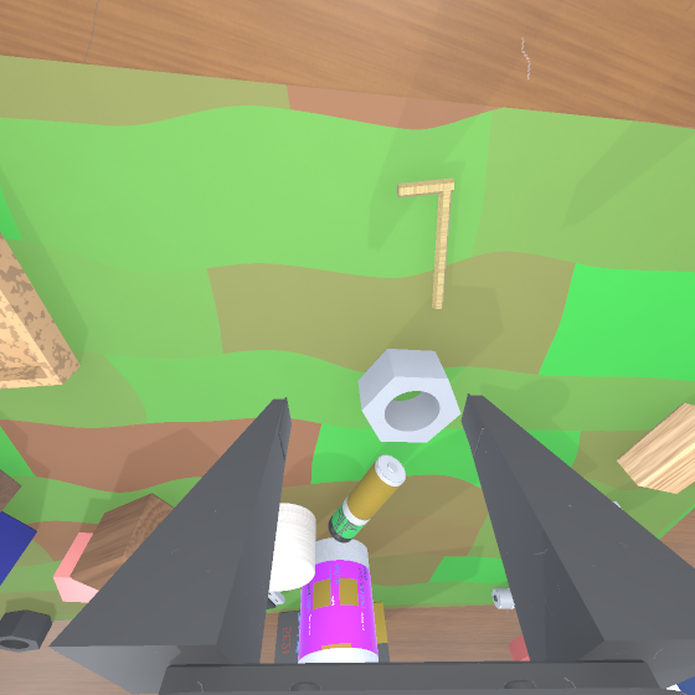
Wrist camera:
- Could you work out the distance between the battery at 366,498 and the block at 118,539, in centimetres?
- 13.5 centimeters
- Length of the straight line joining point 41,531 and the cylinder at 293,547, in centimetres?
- 16.6 centimeters
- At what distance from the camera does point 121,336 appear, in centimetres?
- 14.5 centimeters
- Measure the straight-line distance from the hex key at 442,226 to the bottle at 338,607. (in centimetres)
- 22.2 centimeters
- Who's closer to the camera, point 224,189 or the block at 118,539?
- point 224,189
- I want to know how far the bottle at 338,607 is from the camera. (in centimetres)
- 20.9 centimeters
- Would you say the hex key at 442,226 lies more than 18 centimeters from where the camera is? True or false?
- false
